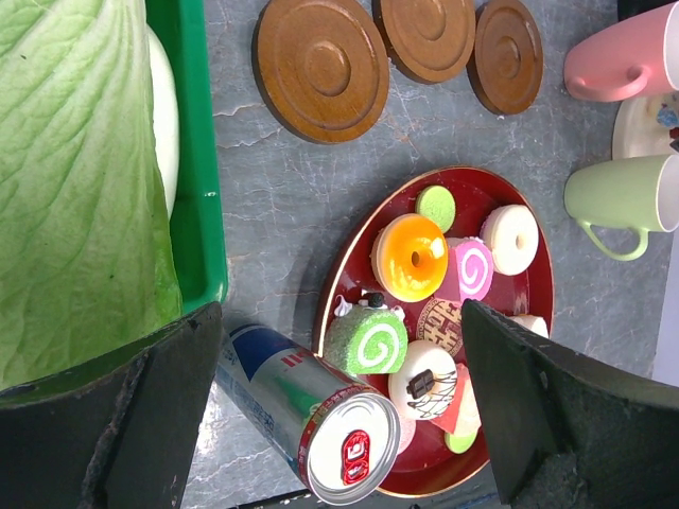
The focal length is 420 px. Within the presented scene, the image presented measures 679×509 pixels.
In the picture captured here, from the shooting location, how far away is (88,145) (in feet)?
0.387

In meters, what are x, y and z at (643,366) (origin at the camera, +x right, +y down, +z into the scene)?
(0.497, 0.185, 0.687)

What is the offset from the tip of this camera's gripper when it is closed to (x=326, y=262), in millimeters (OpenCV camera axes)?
(-13, -14, 174)

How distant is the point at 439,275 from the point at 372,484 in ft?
0.615

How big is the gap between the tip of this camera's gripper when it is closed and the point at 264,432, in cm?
9.9

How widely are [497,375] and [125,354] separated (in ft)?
0.310

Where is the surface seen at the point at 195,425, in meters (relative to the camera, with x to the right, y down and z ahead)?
(-0.045, 0.051, 0.123)

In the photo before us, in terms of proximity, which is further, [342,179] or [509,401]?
[342,179]

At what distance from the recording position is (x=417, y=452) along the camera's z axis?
15.58 inches

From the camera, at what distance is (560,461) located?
80mm

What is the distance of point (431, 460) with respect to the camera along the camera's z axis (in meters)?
0.407

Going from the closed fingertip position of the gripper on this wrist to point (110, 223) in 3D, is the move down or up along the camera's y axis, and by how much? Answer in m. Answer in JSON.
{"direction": "up", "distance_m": 0.030}

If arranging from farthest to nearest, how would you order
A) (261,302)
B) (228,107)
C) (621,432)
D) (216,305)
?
(261,302) > (228,107) > (216,305) > (621,432)

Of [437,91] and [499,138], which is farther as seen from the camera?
[499,138]

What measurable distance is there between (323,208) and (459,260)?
0.125 meters

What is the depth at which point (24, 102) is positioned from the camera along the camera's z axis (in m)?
0.108

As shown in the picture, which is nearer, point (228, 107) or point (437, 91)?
point (228, 107)

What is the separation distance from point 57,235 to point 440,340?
341mm

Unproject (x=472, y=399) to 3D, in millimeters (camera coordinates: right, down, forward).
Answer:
(117, 132, 381)

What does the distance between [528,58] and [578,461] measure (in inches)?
17.63

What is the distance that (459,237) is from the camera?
0.395 metres

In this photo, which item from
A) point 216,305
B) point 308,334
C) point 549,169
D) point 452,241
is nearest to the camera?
point 216,305

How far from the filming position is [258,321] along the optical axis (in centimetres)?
29.6

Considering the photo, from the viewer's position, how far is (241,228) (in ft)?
0.927

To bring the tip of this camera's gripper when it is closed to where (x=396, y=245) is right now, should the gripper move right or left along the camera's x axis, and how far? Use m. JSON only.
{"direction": "right", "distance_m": 0.041}

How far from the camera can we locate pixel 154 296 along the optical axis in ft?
0.480
